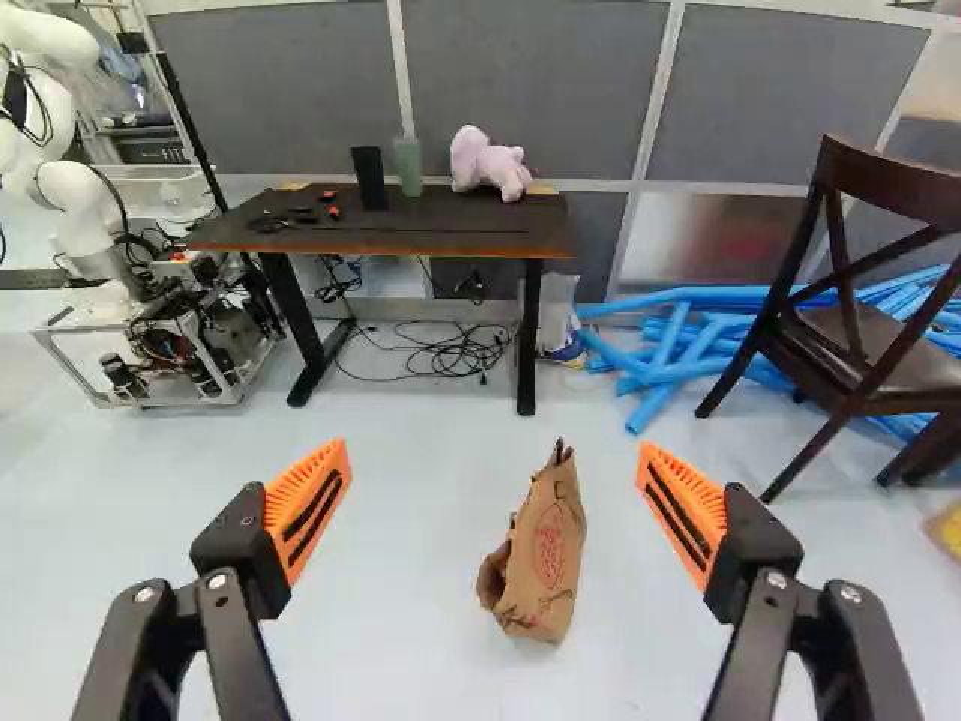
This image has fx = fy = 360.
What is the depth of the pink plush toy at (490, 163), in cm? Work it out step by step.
True span ≈ 28.1 cm
Endpoints: (450, 155), (528, 172)
Span in pixels = sqrt((528 - 450)^2 + (172 - 155)^2) = 80 px
Distance = focal length * true span / span in pixels = 360 * 28.1 / 80 = 126.5 cm
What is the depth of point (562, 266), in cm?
163.0
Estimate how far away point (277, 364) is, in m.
1.600
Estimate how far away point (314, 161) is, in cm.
144.5
